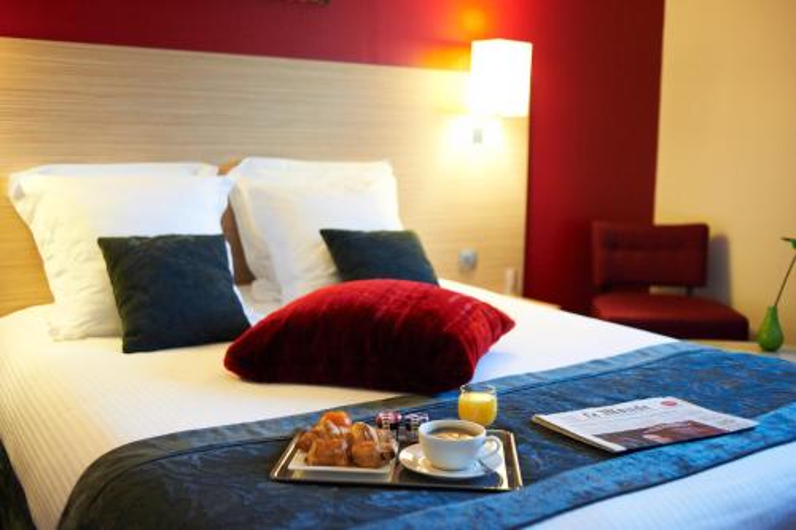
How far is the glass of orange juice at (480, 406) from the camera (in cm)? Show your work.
Endpoints: (486, 385), (486, 427)
Real size ≈ 8.6 cm
Apparent size = 427 - 385 = 42 px
Focal length ≈ 820 px
Distance = focal length · real size / apparent size = 820 · 8.6 / 42 = 167.9 cm
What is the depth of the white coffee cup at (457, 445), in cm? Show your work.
Endpoints: (418, 439), (488, 439)
Real size ≈ 12.1 cm
Apparent size = 488 - 418 = 70 px
Distance = focal length · real size / apparent size = 820 · 12.1 / 70 = 141.7 cm
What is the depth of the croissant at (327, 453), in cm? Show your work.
Endpoints: (306, 453), (348, 454)
Real size ≈ 7.4 cm
Apparent size = √((348 - 306)² + (454 - 453)²) = 42 px
Distance = focal length · real size / apparent size = 820 · 7.4 / 42 = 144.5 cm
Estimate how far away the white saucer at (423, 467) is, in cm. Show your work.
Endpoints: (397, 458), (504, 463)
Real size ≈ 19.0 cm
Apparent size = √((504 - 397)² + (463 - 458)²) = 107 px
Distance = focal length · real size / apparent size = 820 · 19.0 / 107 = 145.6 cm
